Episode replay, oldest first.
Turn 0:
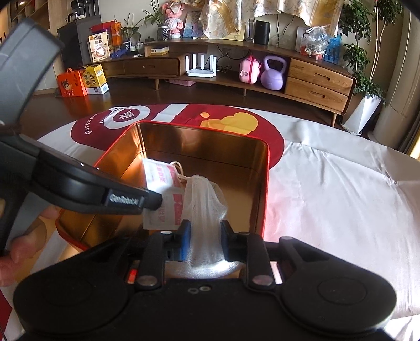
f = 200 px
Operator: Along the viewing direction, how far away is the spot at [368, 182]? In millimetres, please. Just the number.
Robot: 259
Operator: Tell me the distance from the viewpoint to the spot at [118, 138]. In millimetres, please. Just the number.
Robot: 221
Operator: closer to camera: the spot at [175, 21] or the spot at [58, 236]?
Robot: spot at [58, 236]
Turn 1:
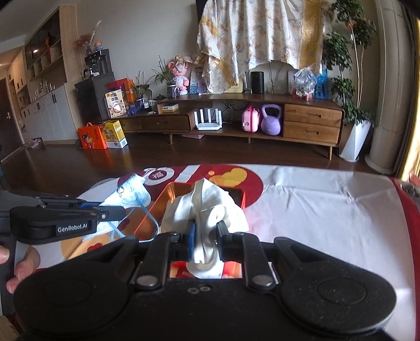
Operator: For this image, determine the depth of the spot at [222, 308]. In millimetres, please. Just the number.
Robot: 45
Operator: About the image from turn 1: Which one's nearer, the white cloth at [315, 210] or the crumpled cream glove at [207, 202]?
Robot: crumpled cream glove
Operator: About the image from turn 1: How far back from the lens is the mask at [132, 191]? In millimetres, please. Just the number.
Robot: 221
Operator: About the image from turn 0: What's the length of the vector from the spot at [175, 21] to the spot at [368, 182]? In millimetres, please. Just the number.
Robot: 1816
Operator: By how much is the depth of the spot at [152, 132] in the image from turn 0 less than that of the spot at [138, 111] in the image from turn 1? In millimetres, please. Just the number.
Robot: 1739
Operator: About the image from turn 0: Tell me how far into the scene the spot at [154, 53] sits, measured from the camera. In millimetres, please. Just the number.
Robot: 1369
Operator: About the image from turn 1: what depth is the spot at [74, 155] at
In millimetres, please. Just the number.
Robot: 2170
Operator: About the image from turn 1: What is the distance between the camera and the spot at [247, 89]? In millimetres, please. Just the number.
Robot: 1680
